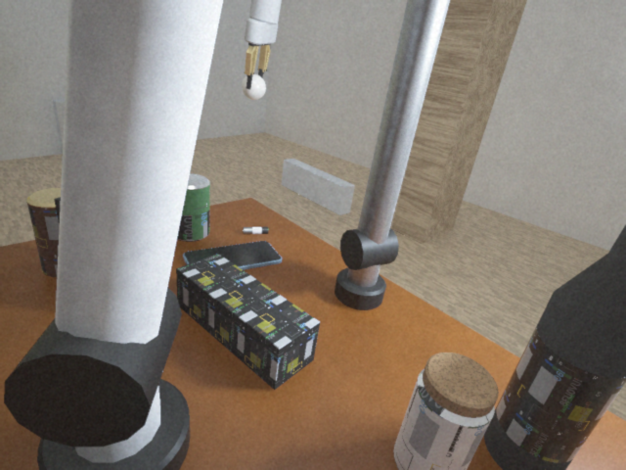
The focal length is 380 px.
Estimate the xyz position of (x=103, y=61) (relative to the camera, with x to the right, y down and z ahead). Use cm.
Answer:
(-9.9, -8.2, 18.1)

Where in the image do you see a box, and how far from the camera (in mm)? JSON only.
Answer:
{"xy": [247, 318], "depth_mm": 448}

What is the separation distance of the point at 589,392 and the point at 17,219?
2.507 meters

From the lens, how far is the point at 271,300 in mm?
485

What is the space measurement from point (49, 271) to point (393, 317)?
0.515 metres

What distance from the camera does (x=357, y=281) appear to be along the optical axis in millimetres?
590

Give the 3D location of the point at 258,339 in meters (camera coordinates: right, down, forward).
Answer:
(-0.061, 0.118, 0.433)

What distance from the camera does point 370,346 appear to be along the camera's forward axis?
0.527m

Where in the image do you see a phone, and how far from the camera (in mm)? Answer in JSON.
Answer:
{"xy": [240, 255], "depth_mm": 681}

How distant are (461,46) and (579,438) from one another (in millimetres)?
2059

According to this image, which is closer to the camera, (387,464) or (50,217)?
(387,464)

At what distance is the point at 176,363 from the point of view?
1.499 feet

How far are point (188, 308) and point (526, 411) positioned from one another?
1.358ft

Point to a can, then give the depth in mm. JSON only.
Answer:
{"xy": [196, 210], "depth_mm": 688}

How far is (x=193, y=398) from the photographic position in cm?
41.8

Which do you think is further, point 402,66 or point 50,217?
point 50,217

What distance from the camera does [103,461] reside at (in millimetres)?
312

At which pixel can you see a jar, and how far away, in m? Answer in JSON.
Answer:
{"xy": [446, 414], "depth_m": 0.314}

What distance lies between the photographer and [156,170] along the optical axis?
0.702ft

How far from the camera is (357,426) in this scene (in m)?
0.413
